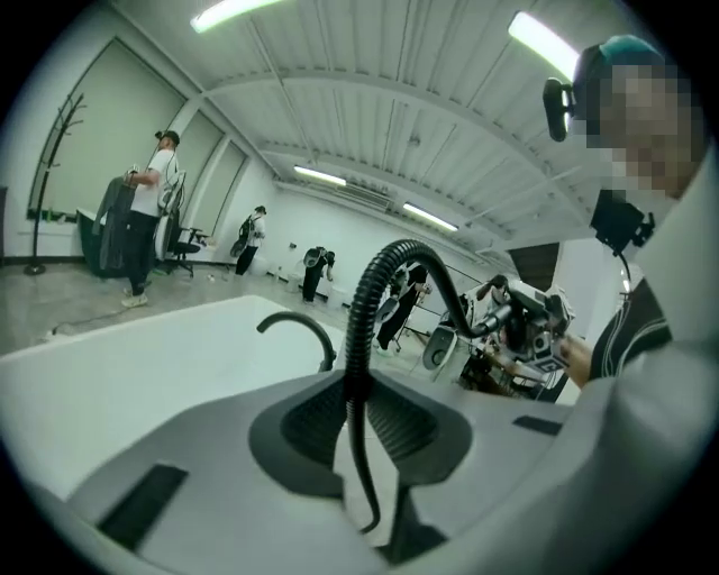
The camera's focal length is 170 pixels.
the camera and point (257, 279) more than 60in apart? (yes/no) Yes.
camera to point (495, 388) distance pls 174.9cm.
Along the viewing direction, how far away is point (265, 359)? 104.1cm.
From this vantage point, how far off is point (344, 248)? 409.1cm.
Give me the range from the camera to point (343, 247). 409.1cm.
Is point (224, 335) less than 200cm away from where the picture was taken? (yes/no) Yes.
